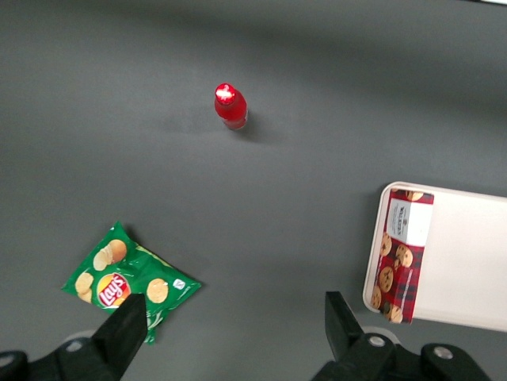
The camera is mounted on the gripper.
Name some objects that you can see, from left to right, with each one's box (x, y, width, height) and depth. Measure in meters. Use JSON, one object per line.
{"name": "green chip bag", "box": [62, 222, 138, 122], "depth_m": 0.554}
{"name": "red bottle", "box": [215, 83, 33, 47], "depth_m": 0.424}
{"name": "white tray", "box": [363, 182, 144, 150], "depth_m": 0.623}
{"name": "red cookie package", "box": [371, 189, 63, 134], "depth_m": 0.527}

